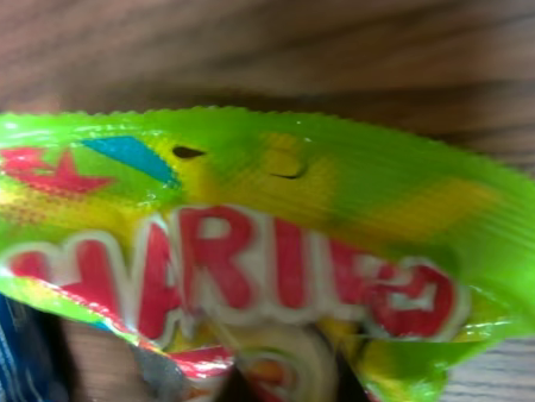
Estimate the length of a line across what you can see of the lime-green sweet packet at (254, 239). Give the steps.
Real size: about 5.1 cm
Edge pixels: (244, 367), (264, 113)
Size in the image = sqrt((264 - 244)^2 + (367 - 113)^2) = 255 px
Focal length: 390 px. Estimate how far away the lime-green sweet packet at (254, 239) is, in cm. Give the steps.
Depth = focal length * real size / size in the image = 390 * 5.1 / 255 = 7.8 cm
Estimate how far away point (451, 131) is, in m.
0.08
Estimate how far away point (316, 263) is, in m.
0.08
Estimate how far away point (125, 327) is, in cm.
8.0
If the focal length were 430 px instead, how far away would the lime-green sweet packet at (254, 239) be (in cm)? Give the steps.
Depth = focal length * real size / size in the image = 430 * 5.1 / 255 = 8.6 cm
